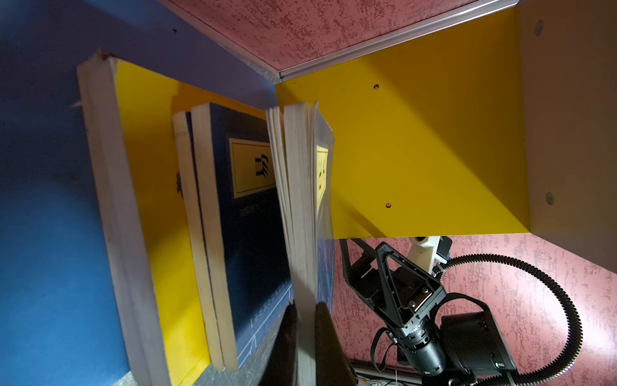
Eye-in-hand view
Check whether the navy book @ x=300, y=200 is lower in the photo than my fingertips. no
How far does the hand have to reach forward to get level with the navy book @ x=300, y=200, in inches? 0.5
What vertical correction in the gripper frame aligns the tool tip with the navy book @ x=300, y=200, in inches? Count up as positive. 1.9
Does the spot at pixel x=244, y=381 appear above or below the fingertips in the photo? below
